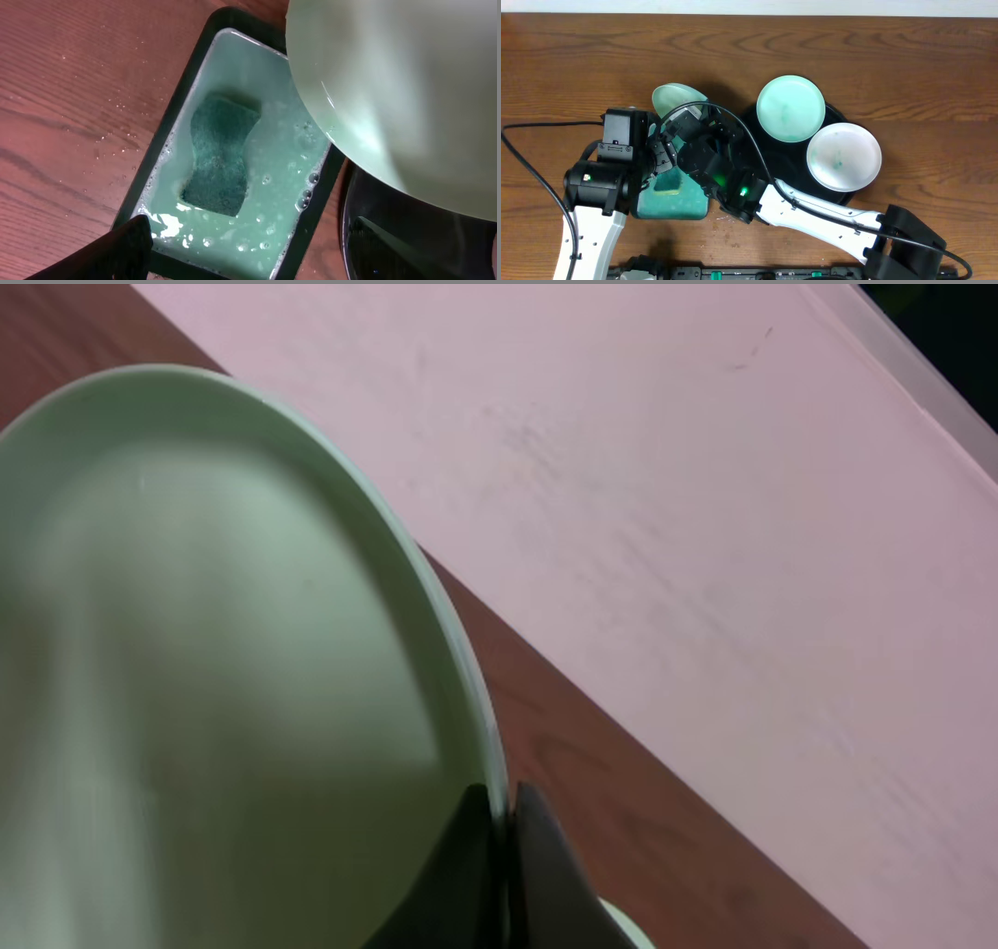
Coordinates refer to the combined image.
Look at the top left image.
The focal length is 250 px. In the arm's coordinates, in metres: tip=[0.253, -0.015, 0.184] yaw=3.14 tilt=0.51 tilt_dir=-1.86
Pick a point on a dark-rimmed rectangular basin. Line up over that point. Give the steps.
Dark-rimmed rectangular basin: pixel (167, 148)
Going straight down, the gripper lands at: (222, 175)
Gap right in the image ≈ -0.059 m
Gap up in the image ≈ 0.030 m
Image right, in the arm's axes = (cos(yaw), sin(yaw)) = (cos(3.14), sin(3.14)) = (-1.000, 0.002)
Image up, in the arm's axes = (-sin(yaw), cos(yaw)) = (-0.002, -1.000)
Move = gap right · image right + gap up · image up = -0.059 · (-1.000, 0.002) + 0.030 · (-0.002, -1.000) = (0.059, -0.030) m
Target = tip + move = (0.253, -0.015) + (0.059, -0.030) = (0.312, -0.045) m
Length of the move = √(0.059² + (-0.030)²) = 0.066 m
Lined up to begin with (within 0.02 m)? 0.066 ≥ 0.02, so no
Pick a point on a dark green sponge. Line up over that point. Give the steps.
Dark green sponge: pixel (221, 156)
Going straight down, the gripper lands at: (222, 175)
Gap right in the image ≈ -0.001 m
Gap up in the image ≈ 0.022 m
Image right, in the arm's axes = (cos(yaw), sin(yaw)) = (cos(3.14), sin(3.14)) = (-1.000, 0.002)
Image up, in the arm's axes = (-sin(yaw), cos(yaw)) = (-0.002, -1.000)
Move = gap right · image right + gap up · image up = -0.001 · (-1.000, 0.002) + 0.022 · (-0.002, -1.000) = (0.001, -0.022) m
Target = tip + move = (0.253, -0.015) + (0.001, -0.022) = (0.254, -0.037) m
Length of the move = √(0.001² + (-0.022)²) = 0.022 m
Lined up to begin with (within 0.02 m)? 0.022 ≥ 0.02, so no
